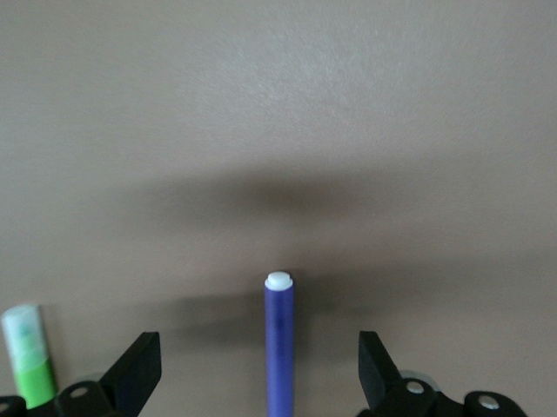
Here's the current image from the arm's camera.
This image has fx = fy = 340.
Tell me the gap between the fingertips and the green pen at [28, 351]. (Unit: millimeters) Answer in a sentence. The fingertips are 144 millimeters from the green pen at [28, 351].
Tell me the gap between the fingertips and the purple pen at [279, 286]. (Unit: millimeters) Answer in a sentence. The fingertips are 30 millimeters from the purple pen at [279, 286].
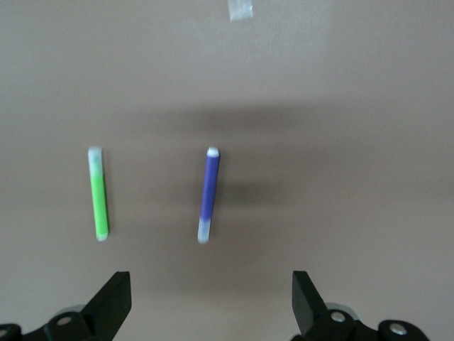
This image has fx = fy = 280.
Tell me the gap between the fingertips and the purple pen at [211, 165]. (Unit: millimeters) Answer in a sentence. The fingertips are 190 millimeters from the purple pen at [211, 165].
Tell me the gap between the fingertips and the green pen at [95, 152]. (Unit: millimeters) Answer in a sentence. The fingertips are 260 millimeters from the green pen at [95, 152].
